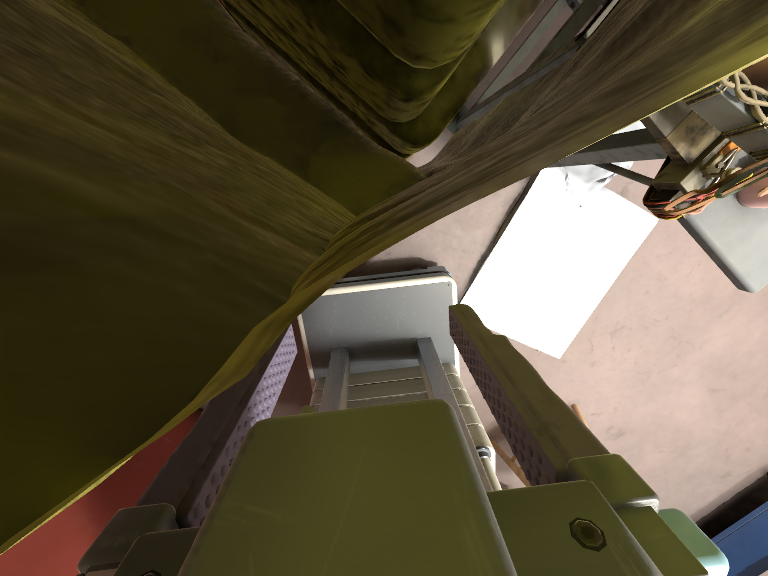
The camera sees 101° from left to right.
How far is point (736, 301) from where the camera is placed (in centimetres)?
140.0

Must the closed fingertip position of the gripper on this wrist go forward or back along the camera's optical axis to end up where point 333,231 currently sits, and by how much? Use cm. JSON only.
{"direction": "forward", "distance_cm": 4.3}

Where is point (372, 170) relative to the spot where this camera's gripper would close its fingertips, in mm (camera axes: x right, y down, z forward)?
(-9, -177, 256)

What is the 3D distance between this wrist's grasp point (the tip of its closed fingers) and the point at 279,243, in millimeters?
69

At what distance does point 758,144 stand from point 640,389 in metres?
1.540

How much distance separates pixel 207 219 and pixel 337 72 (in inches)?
18.64

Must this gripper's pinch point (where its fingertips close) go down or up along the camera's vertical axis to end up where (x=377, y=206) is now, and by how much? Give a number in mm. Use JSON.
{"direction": "up", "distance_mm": 64}

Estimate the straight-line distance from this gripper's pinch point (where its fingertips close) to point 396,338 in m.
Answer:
0.978

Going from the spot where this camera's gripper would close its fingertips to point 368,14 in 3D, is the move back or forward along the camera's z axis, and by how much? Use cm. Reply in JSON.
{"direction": "forward", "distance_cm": 8.4}

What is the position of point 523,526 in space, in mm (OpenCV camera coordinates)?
(22, 38, 50)

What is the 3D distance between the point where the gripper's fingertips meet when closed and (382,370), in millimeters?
1033

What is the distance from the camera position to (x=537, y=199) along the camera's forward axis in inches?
45.63

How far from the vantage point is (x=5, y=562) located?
770mm

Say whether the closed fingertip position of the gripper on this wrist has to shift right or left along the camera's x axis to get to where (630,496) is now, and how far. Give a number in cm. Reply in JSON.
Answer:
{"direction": "right", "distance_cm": 5.4}

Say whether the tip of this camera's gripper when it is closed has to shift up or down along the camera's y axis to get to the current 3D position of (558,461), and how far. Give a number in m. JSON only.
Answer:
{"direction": "down", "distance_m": 0.018}

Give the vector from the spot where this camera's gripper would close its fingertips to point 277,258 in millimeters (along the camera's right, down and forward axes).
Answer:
(-28, -31, -65)

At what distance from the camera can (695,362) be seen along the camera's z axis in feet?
4.897

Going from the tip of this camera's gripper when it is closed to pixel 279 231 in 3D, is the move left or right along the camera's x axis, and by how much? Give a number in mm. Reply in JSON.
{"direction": "left", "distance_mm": 38}

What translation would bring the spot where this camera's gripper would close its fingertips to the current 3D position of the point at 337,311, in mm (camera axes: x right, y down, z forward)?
(-153, 59, 920)

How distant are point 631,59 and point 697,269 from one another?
68.61 inches
